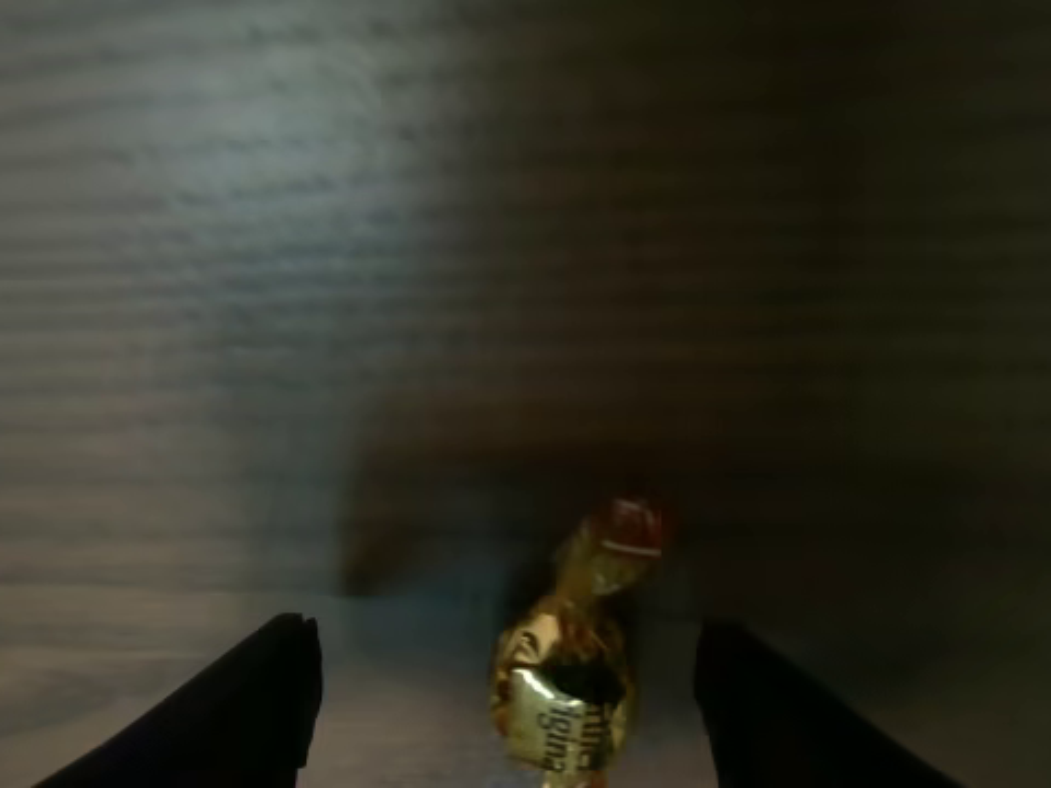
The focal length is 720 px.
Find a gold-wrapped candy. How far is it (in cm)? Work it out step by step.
Location: (561, 677)
Edges: (509, 628), (623, 649)
Span in pixels = √((623 - 509)² + (649 - 628)²) = 116 px
True span ≈ 1.5 cm
Depth = focal length × true span / span in pixels = 720 × 1.5 / 116 = 9.3 cm
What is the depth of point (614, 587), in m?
0.093
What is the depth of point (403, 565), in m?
0.100
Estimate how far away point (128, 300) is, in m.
0.088
